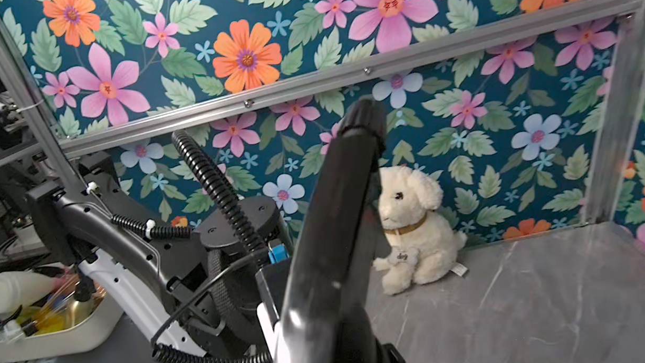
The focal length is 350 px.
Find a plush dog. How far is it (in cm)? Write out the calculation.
Position in the image: (423, 239)
Opposite edges: (418, 283), (424, 173)
Size in the image = sqrt((424 - 418)**2 + (283 - 173)**2) = 110 px
Real size ~ 19.8 cm
Distance = focal length * real size / size in the image = 350 * 19.8 / 110 = 63.0 cm
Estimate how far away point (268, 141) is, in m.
0.681
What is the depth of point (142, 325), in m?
0.465
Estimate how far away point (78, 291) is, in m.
0.716
